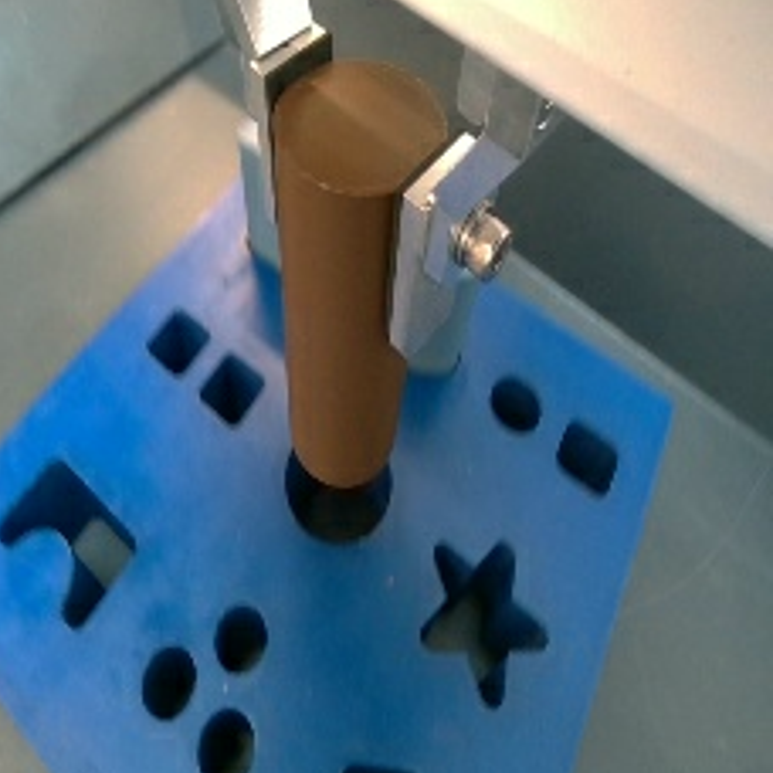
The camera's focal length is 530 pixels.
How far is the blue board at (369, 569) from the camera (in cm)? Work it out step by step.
Physical size: about 24.1 cm
Opposite edges: (8, 438), (601, 654)
Size in the image = sqrt((601 - 8)^2 + (654 - 438)^2) = 631 px
Distance = focal length * physical size / size in the image = 530 * 24.1 / 631 = 20.2 cm
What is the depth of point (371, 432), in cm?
17.6
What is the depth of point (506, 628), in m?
0.21
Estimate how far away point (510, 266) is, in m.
0.33
